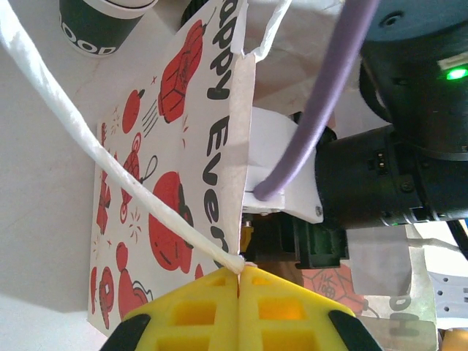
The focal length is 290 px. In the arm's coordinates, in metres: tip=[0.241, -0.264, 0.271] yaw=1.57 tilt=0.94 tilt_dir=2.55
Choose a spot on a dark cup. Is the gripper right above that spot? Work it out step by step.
Dark cup: pixel (99, 25)
Where the gripper would land: (161, 275)
Gap right in the image ≈ -0.032 m
Gap up in the image ≈ 0.224 m
Image right, in the arm's axes = (cos(yaw), sin(yaw)) = (cos(1.57), sin(1.57)) = (0.001, 1.000)
Image up, in the arm's axes = (-sin(yaw), cos(yaw)) = (-1.000, 0.001)
Move = gap right · image right + gap up · image up = -0.032 · (0.001, 1.000) + 0.224 · (-1.000, 0.001) = (-0.224, -0.032) m
Goal = tip + move = (0.241, -0.264) + (-0.224, -0.032) = (0.017, -0.296) m
Length of the move = √((-0.224)² + (-0.032)²) = 0.226 m
Lined up (within 0.02 m)? 0.226 ≥ 0.02, so no
